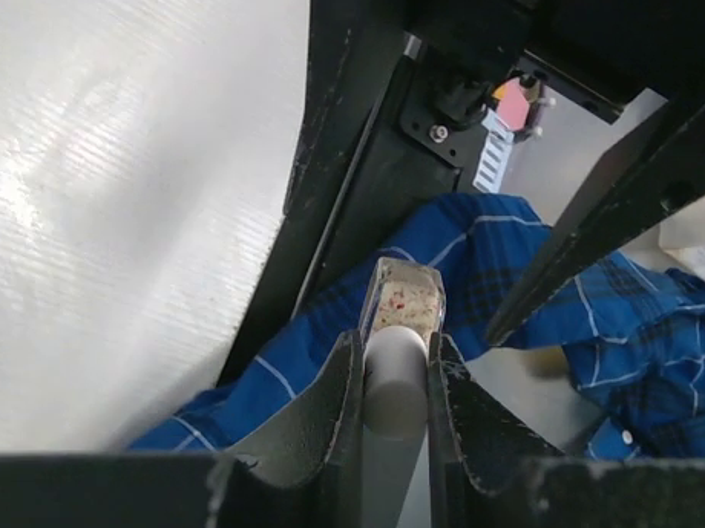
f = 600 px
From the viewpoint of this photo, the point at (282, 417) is 9.4 cm away.
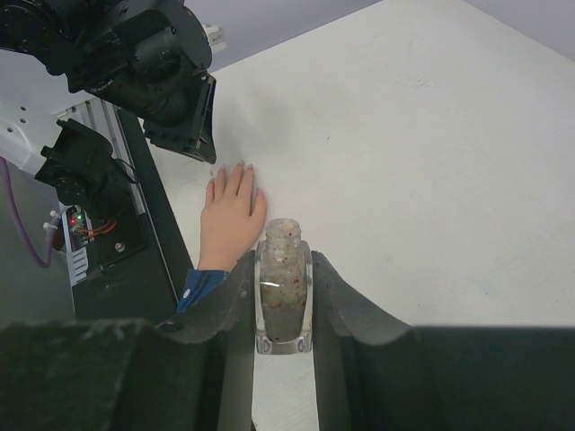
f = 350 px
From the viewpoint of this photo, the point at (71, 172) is 43.0 cm away.
